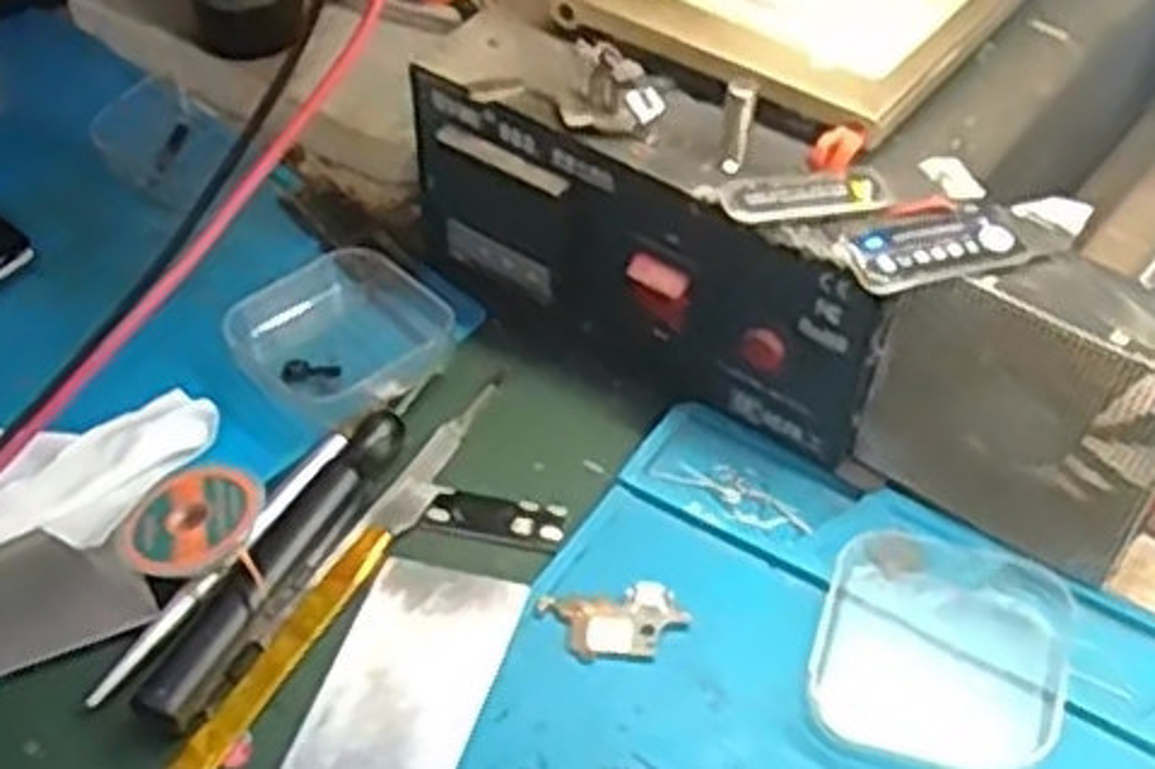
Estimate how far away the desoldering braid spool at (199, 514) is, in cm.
42.8
